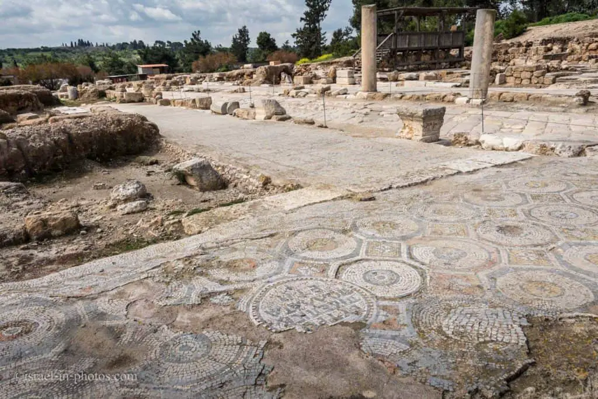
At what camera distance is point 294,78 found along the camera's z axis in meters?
21.0

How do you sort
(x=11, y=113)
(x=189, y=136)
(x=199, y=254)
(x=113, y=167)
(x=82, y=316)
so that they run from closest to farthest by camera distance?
(x=82, y=316), (x=199, y=254), (x=113, y=167), (x=189, y=136), (x=11, y=113)

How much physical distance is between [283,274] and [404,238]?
1.11 m

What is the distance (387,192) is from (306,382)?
301 cm

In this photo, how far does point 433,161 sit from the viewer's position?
18.8 feet

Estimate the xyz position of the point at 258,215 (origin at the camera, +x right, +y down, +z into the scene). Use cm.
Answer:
(-39, 16, 405)

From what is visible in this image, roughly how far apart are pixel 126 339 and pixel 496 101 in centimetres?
1068

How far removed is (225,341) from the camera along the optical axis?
2.13 m

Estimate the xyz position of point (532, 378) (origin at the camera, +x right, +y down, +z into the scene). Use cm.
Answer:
(102, 78, 179)

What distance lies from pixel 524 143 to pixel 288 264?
476 centimetres

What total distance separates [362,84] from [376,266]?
11584 mm

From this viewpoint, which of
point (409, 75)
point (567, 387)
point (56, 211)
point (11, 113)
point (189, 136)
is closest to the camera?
point (567, 387)

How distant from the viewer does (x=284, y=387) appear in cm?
179

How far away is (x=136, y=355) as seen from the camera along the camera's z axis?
2018 mm

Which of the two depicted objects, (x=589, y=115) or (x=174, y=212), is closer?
(x=174, y=212)

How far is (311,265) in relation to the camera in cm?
294

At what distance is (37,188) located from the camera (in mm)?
6262

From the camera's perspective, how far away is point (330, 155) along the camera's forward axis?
6.65 m

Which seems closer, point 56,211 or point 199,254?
point 199,254

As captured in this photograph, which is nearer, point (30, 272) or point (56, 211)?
point (30, 272)

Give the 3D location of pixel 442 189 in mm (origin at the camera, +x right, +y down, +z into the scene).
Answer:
(1585, -109, 4523)

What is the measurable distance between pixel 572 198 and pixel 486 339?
105 inches

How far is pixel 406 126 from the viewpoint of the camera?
7.51 m
